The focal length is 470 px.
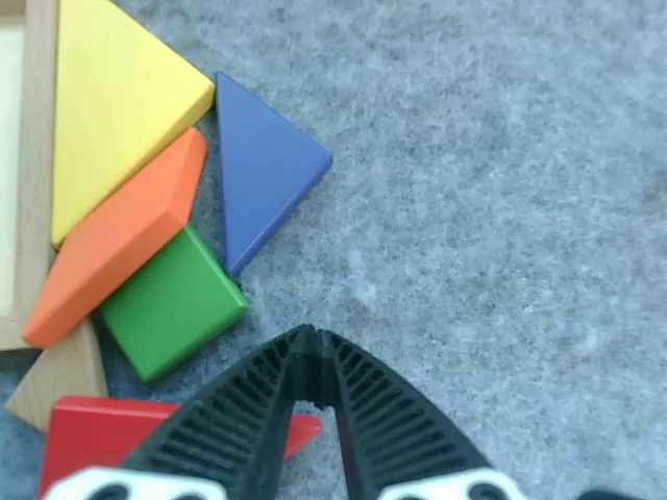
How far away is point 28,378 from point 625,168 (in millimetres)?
189

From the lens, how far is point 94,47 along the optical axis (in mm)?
147

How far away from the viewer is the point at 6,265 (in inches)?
5.28

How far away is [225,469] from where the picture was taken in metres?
0.081

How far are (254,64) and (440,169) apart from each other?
7.1 cm

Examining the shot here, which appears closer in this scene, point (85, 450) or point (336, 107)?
point (85, 450)

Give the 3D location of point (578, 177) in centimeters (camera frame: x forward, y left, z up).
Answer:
(15.3, -7.6, 2.4)

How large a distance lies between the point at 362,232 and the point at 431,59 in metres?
0.065

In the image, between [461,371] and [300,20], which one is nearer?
[461,371]

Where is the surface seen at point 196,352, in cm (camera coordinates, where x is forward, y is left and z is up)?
(13.8, 4.4, -3.0)

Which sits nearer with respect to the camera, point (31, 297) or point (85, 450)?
point (85, 450)

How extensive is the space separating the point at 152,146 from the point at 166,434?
3.51 inches

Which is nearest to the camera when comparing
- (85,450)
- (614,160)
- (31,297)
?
(85,450)

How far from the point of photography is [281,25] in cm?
16.0

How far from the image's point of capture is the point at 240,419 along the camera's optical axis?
93 mm

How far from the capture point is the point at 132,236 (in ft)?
0.409

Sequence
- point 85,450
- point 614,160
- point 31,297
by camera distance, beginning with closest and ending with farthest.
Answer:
point 85,450 < point 31,297 < point 614,160

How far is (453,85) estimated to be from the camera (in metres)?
0.158

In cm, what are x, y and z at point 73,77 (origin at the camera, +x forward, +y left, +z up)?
(14.5, 8.4, 5.3)

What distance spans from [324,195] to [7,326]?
0.317 feet

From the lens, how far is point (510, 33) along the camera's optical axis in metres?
0.163

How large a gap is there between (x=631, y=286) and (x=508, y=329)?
42 millimetres

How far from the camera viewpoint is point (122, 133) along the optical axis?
0.465 ft
